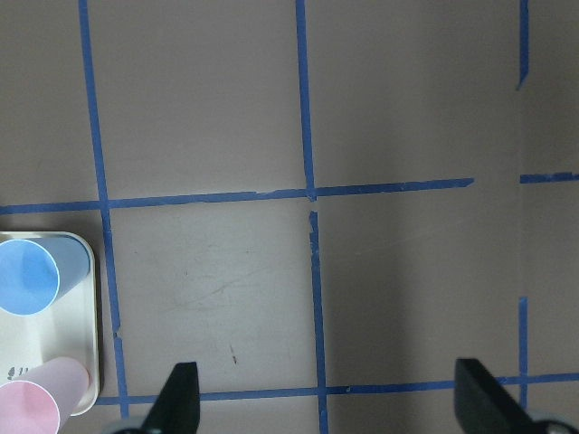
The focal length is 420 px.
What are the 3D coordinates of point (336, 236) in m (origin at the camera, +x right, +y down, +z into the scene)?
(0.050, 0.023, 0.485)

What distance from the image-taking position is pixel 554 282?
1.603ft

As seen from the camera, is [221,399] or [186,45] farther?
[221,399]

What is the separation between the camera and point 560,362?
0.499 meters

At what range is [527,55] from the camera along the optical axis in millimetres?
461

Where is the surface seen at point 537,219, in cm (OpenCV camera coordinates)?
(28.1, 0.3, 48.0)

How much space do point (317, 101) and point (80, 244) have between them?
31.4 centimetres

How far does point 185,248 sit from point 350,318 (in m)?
0.211

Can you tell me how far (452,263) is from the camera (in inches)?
19.18

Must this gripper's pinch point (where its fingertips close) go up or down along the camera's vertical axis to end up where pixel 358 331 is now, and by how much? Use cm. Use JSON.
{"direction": "down", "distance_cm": 7.8}

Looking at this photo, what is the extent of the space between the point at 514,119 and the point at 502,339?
25.7 cm

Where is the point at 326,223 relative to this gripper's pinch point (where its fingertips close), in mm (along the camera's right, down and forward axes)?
(26, -50, 323)

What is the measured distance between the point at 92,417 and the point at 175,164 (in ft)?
1.079

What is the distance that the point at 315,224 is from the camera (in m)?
0.484

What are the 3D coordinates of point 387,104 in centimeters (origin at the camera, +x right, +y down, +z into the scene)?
(10.5, -12.5, 46.8)

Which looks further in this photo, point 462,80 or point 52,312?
point 52,312

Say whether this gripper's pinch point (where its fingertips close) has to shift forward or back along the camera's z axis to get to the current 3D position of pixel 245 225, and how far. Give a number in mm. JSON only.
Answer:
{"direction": "forward", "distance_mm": 325}

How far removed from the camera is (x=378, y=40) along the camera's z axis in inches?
18.14

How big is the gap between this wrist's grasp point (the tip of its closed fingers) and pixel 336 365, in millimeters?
365

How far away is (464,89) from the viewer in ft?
1.527

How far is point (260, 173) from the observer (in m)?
0.478

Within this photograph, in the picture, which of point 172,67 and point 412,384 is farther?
point 412,384

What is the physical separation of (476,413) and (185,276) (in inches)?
16.06

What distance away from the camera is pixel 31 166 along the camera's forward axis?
481 mm

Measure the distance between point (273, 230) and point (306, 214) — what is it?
0.042 metres
